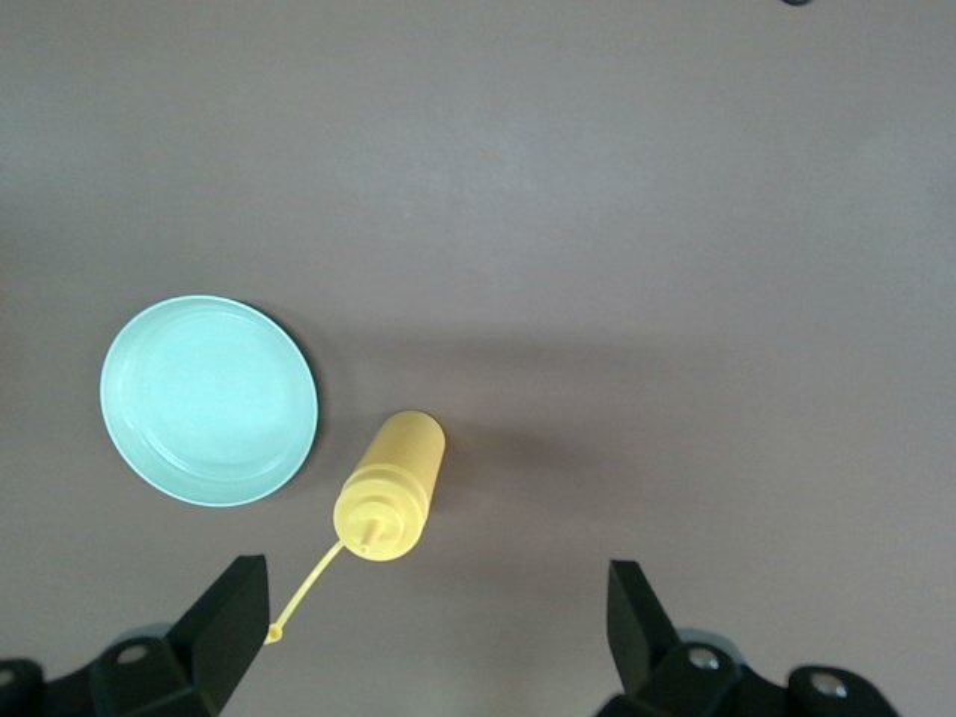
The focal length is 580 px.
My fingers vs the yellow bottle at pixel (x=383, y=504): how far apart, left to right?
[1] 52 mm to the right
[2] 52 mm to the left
[2]
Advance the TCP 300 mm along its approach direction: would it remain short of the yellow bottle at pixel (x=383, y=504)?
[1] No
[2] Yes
[1]
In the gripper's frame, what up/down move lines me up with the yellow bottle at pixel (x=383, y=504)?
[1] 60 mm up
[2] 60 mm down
[2]
